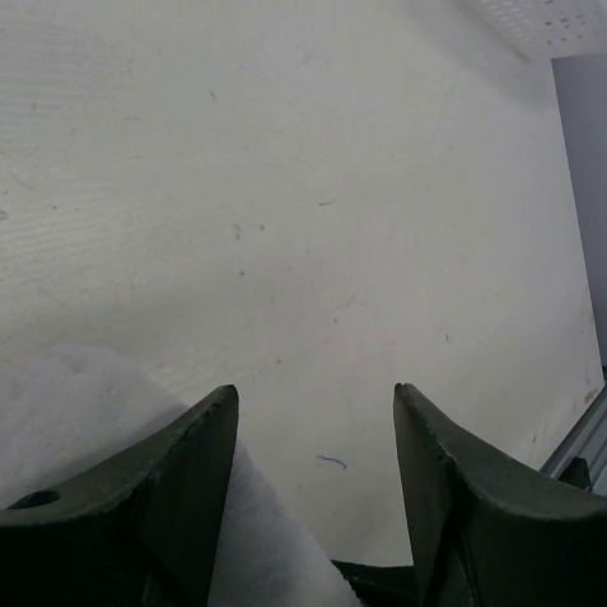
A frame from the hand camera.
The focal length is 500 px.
please estimate depth for the white perforated plastic basket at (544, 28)
Tell me briefly. Answer: Around 41.4 centimetres.
How far is the white towel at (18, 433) from where the fingertips are? Tell me briefly. Answer: Roughly 8.7 centimetres.
Which way should I jog the tool to line it up with the white perforated plastic basket, left or right? Tell me briefly. Answer: I'm going with right.
